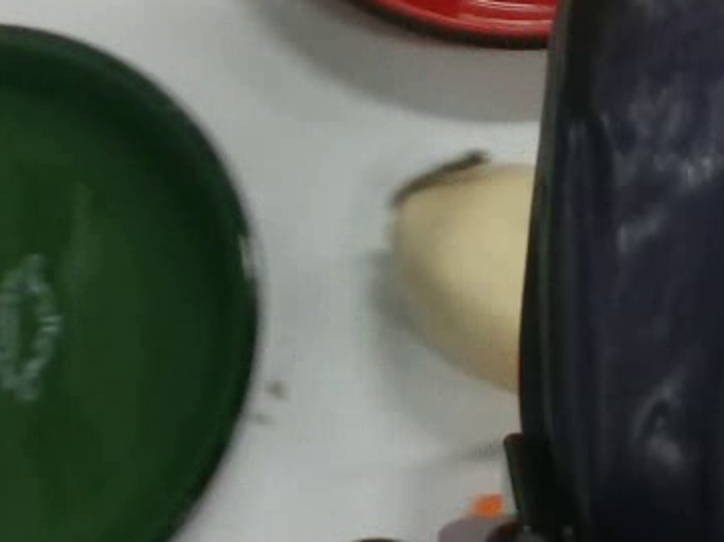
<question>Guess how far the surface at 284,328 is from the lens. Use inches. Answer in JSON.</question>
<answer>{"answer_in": 17.2}</answer>
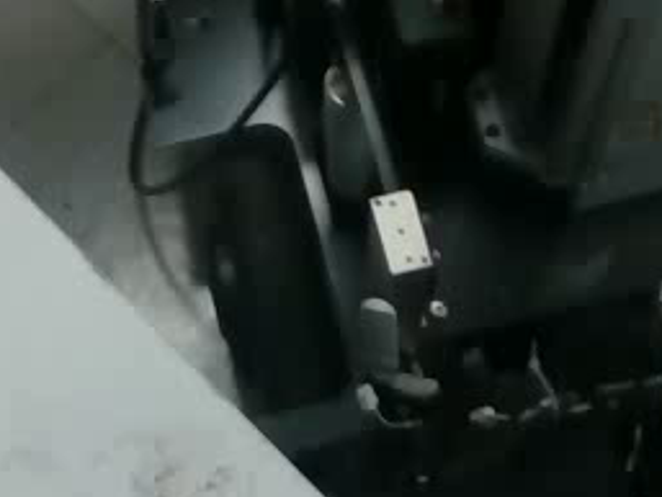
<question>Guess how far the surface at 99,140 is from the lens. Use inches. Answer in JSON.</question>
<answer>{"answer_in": 57.9}</answer>
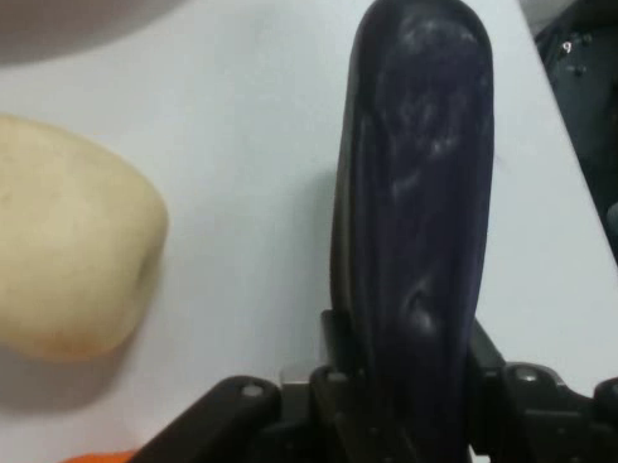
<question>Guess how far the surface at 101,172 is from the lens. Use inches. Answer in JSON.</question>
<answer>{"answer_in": 8.6}</answer>
